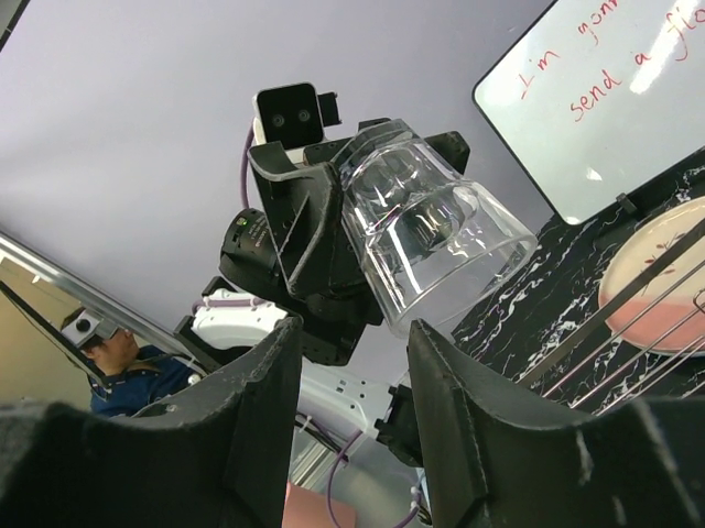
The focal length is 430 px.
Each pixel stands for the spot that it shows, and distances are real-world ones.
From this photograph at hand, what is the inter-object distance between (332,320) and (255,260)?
0.078 metres

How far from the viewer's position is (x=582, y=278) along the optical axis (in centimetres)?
62.9

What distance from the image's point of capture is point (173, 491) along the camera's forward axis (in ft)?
0.186

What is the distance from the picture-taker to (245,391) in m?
0.084

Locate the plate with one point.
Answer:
(661, 271)

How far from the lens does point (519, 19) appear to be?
721mm

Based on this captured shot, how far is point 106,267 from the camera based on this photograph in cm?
79.7

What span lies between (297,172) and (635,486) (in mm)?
190

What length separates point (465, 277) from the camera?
0.463 ft

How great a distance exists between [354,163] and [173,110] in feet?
2.232

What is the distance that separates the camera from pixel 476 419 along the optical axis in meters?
0.067

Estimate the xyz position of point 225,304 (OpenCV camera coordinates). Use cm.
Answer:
(-15.1, 4.1, 49.3)

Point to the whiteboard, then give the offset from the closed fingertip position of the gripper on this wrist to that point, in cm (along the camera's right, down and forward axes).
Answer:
[595, 88], offset (34.6, -28.0, 46.6)

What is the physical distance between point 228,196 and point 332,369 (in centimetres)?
38.6

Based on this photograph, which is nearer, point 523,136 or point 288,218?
point 288,218

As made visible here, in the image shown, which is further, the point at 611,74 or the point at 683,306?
the point at 611,74

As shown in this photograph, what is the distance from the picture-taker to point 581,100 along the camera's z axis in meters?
0.632

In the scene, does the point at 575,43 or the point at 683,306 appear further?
the point at 575,43

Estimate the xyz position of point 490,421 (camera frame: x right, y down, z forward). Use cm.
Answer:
(1.9, 2.2, 6.0)
